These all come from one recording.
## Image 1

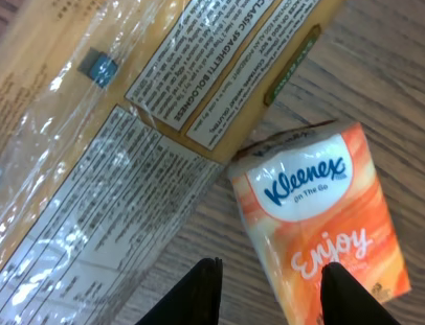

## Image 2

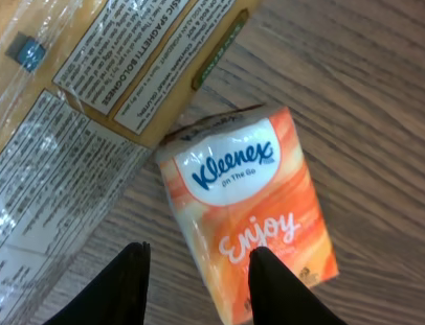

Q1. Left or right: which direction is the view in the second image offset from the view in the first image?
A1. Right

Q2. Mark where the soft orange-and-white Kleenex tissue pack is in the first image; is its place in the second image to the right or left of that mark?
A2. Left

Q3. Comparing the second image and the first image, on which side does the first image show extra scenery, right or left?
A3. Left

